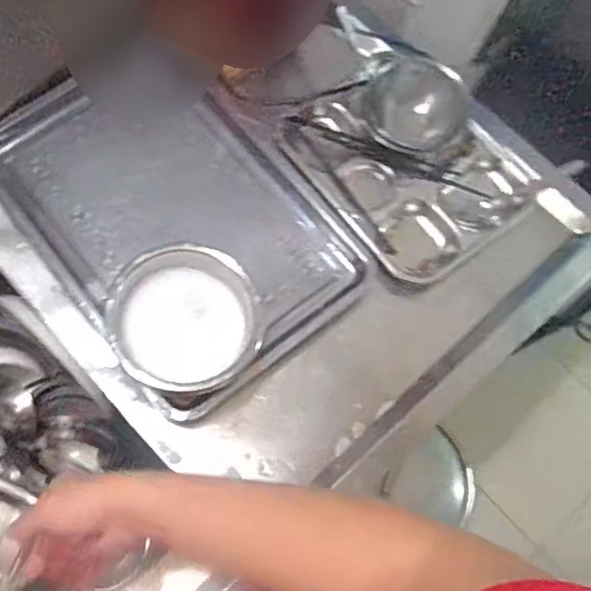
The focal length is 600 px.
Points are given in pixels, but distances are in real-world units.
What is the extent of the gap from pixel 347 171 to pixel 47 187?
396 mm

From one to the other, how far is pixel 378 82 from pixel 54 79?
17.17 inches

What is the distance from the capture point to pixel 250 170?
819 mm

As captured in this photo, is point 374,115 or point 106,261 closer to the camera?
point 106,261

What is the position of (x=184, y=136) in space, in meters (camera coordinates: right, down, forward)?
(-0.156, -0.212, 0.810)

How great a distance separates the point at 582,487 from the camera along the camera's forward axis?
1679 mm

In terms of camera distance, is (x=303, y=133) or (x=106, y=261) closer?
(x=106, y=261)

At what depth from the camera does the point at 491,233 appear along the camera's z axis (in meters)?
0.83

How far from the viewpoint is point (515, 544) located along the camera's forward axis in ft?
5.40

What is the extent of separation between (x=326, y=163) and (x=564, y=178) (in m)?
0.32

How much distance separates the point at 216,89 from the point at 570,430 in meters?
1.37

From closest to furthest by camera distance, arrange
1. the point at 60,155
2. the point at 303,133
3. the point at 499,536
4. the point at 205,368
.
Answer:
the point at 205,368
the point at 60,155
the point at 303,133
the point at 499,536

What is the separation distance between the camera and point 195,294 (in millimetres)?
690

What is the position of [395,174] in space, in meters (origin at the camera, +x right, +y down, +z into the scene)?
(0.122, -0.157, 0.847)

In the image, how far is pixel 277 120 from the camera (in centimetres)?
85.1

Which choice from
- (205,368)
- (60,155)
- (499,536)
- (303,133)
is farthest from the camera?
(499,536)

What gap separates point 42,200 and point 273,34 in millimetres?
388

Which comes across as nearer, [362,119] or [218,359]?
[218,359]

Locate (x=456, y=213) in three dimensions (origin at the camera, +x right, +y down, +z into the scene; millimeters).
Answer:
(196, -102, 835)

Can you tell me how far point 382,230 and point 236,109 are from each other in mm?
259

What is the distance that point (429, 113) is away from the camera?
34.08 inches

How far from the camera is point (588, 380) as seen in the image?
1.75 meters

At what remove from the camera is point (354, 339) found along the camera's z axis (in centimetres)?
77.5
